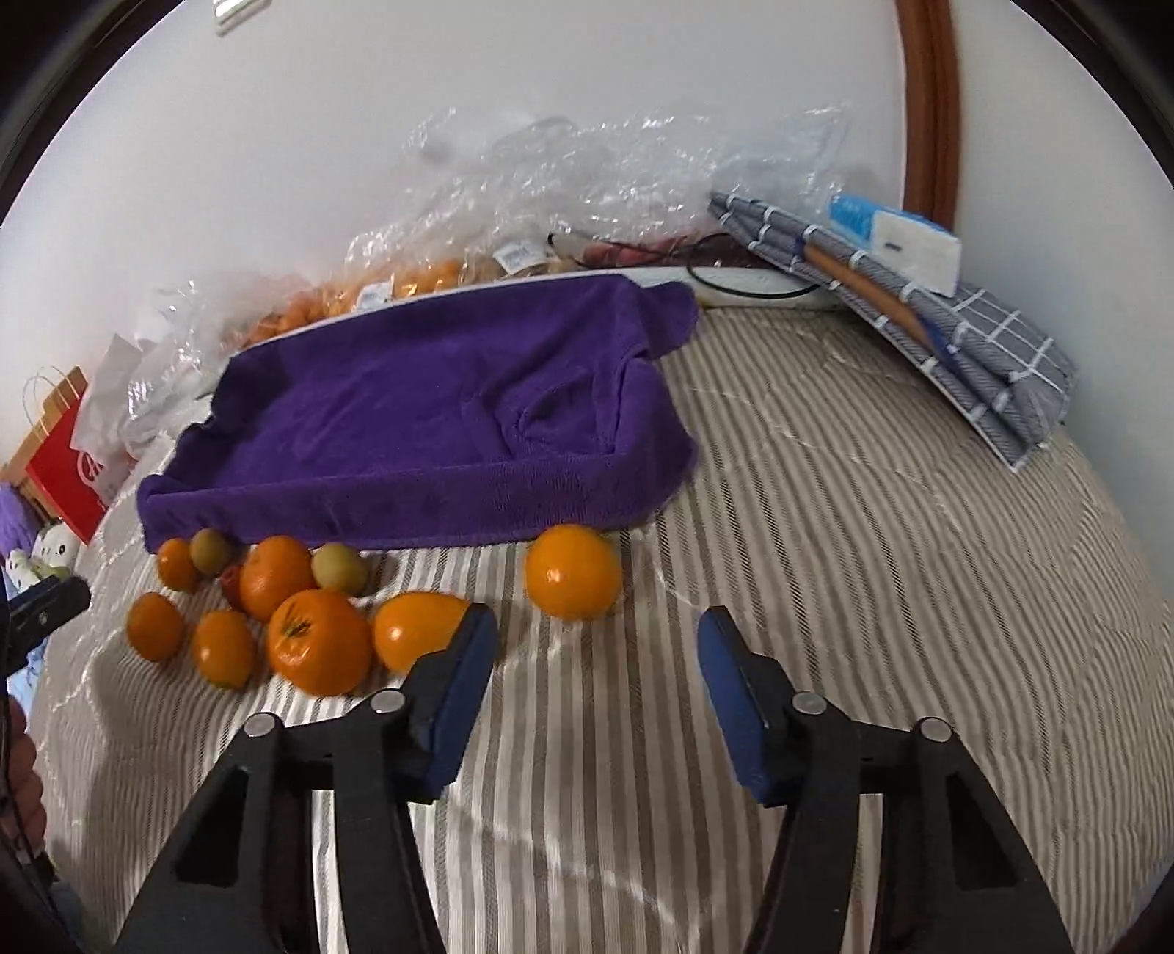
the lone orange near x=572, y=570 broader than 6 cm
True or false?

false

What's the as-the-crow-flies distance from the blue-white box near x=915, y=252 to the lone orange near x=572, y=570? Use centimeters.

approx. 36.6 cm

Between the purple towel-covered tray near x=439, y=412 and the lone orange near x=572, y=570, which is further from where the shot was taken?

the purple towel-covered tray

